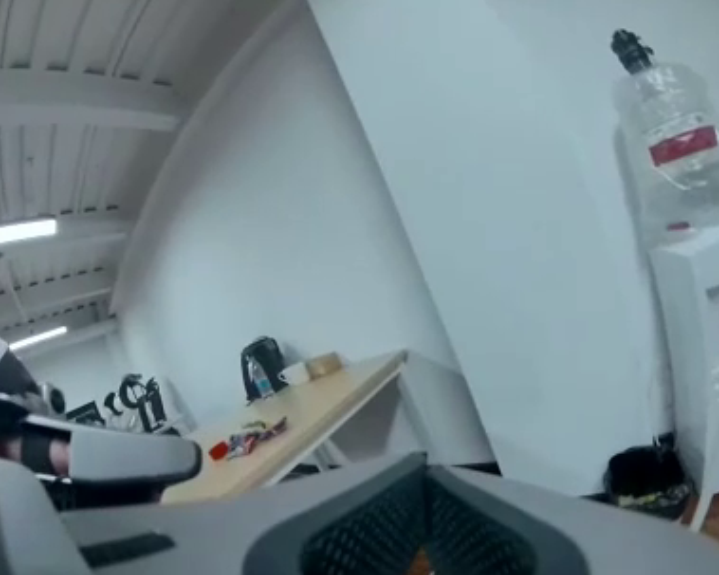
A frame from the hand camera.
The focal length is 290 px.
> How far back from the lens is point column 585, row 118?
693 mm
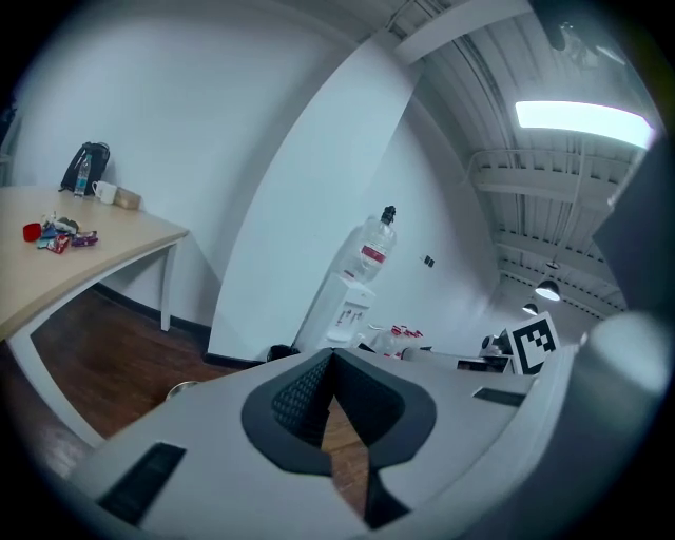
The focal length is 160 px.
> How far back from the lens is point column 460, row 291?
2540 mm
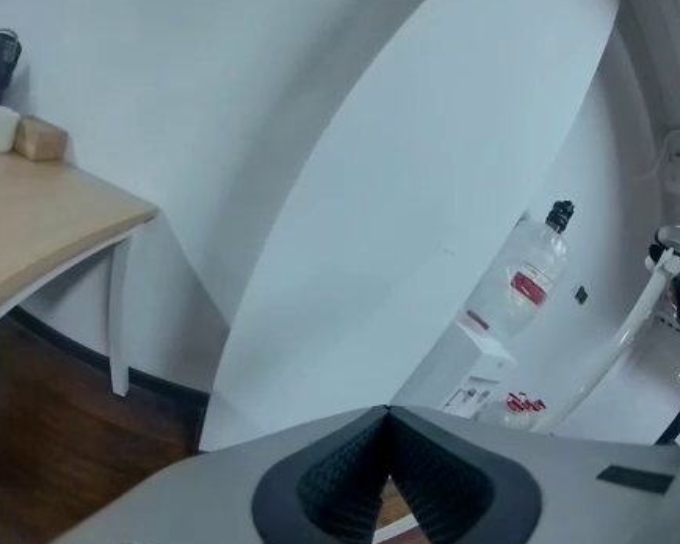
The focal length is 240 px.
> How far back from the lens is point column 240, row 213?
666 mm
